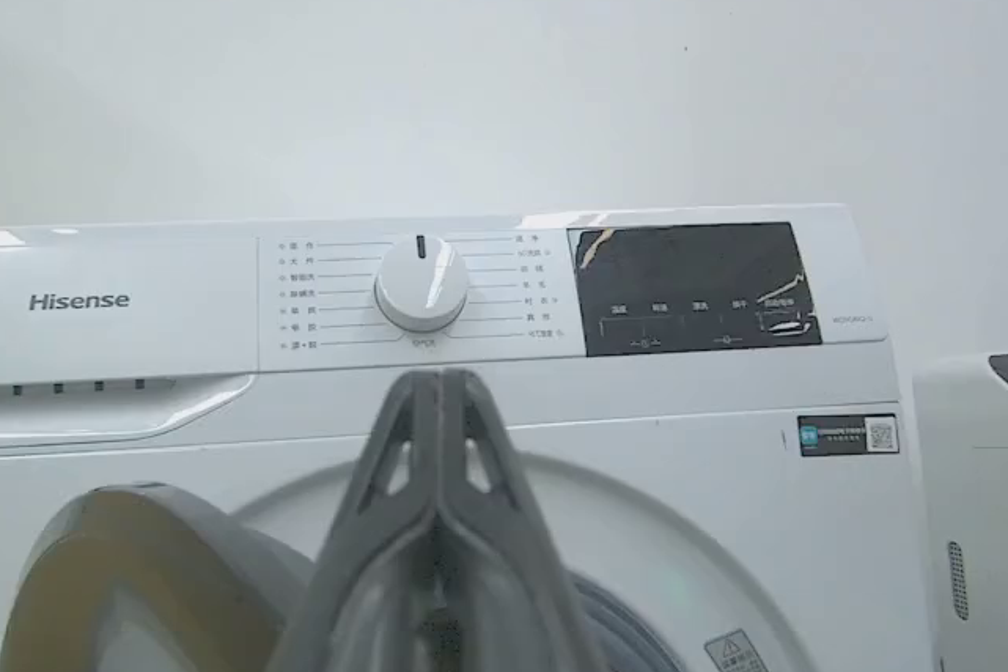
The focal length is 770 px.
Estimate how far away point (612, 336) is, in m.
0.483
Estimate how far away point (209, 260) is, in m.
0.481
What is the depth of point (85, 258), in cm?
47.7
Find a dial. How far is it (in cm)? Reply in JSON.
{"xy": [420, 284], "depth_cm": 46.6}
